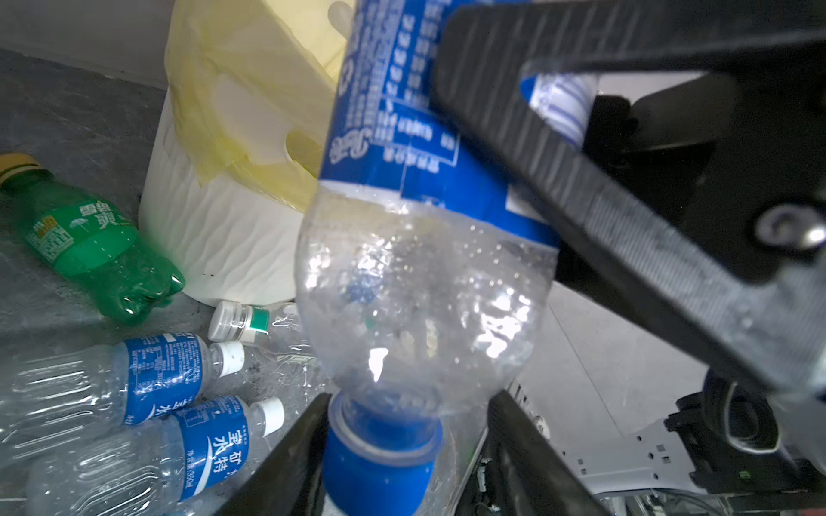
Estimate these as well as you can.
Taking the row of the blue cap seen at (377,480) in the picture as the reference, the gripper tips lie above it.
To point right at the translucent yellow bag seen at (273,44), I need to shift 6.9 cm left and 10.7 cm up.
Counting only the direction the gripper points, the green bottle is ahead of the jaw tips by 15.7 cm.
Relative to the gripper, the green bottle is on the left.
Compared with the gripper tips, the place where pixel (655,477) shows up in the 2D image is lower.
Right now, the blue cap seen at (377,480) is 2.7 cm from the gripper tips.
